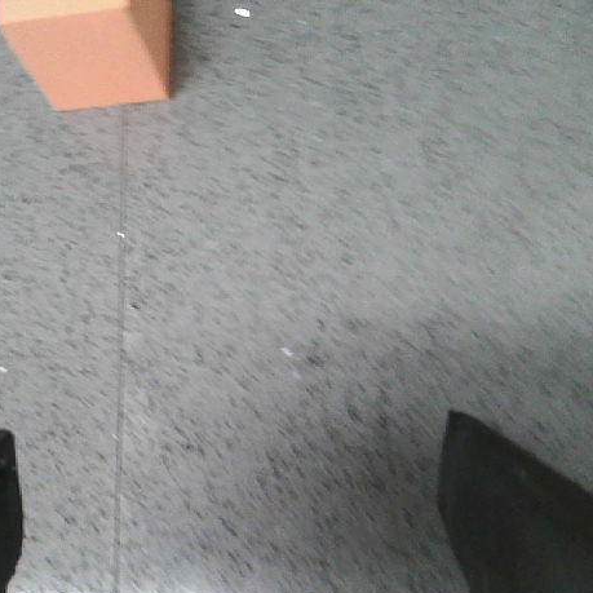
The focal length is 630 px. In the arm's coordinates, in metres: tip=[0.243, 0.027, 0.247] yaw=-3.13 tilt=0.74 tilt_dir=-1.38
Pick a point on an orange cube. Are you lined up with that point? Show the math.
Orange cube: pixel (91, 52)
Going straight down, the gripper lands at: (293, 507)
Error right in the image: about -0.076 m
Error up in the image: about 0.194 m
Image right, in the arm's axes = (cos(yaw), sin(yaw)) = (cos(-3.13), sin(-3.13)) = (-1.000, -0.012)
Image up, in the arm's axes = (-sin(yaw), cos(yaw)) = (0.012, -1.000)
Move = error right * image right + error up * image up = -0.076 * (-1.000, -0.012) + 0.194 * (0.012, -1.000) = (0.078, -0.193) m
New position = tip + move = (0.243, 0.027) + (0.078, -0.193) = (0.321, -0.166) m
Length of the move = sqrt(0.078^2 + (-0.193)^2) = 0.208 m
Lined up (within 0.02 m)? 0.208 >= 0.02, so no
